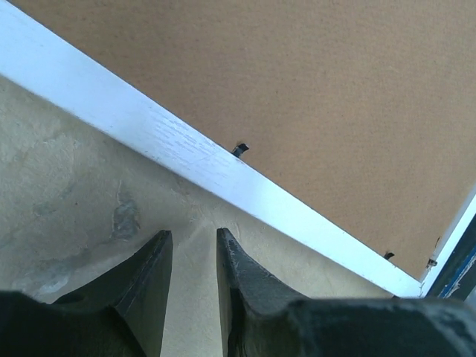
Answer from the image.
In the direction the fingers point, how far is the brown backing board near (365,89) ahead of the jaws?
7.2 centimeters
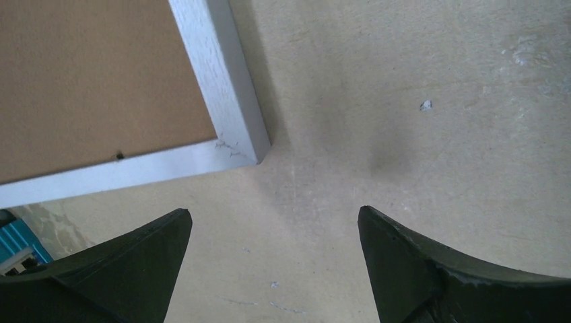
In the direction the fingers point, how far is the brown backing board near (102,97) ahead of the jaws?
5.8 centimeters
